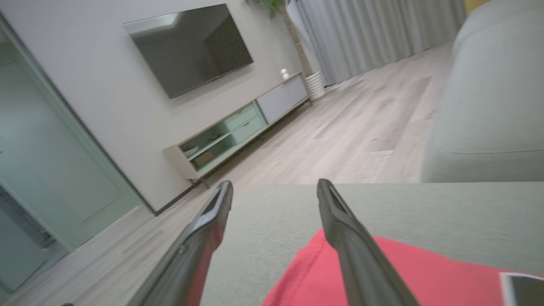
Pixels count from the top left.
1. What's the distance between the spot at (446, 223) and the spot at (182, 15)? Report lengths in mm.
Around 2721 millimetres.
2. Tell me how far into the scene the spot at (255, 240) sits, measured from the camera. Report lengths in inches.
13.4 inches, roughly.
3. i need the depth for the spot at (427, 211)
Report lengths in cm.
Approximately 23.7 centimetres.
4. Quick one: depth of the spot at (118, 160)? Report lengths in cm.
Estimated at 182.4 centimetres.
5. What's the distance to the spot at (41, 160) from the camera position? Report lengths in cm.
Looks like 213.2 centimetres.
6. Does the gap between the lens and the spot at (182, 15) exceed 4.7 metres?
no
